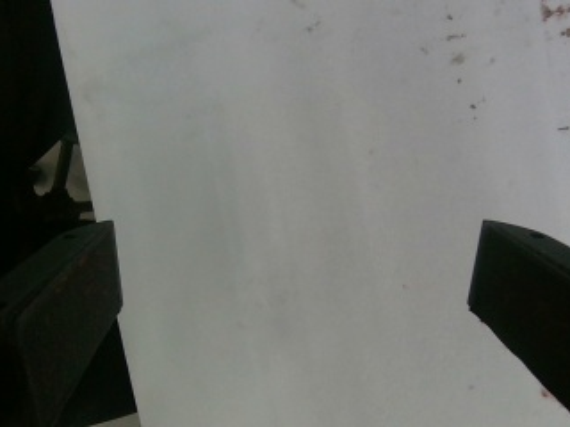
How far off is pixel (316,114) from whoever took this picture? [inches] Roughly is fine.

7 in

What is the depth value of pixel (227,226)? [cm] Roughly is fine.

19 cm

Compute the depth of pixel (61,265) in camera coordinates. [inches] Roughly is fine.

3 in

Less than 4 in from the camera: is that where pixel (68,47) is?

no

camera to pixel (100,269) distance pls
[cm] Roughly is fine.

8 cm

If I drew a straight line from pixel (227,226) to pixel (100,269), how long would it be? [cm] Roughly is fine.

11 cm

